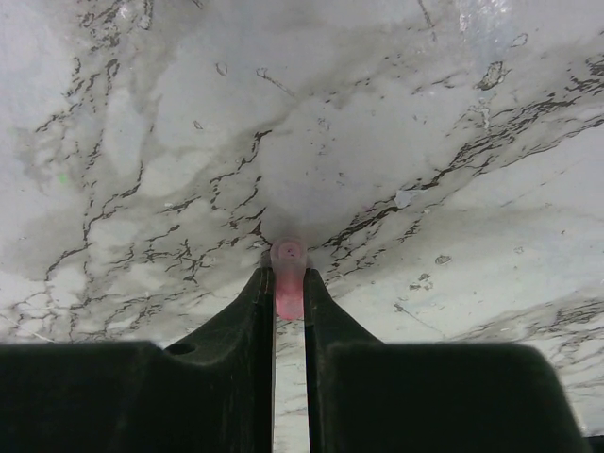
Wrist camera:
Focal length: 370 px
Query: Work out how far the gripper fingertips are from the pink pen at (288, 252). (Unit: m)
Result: 0.014 m
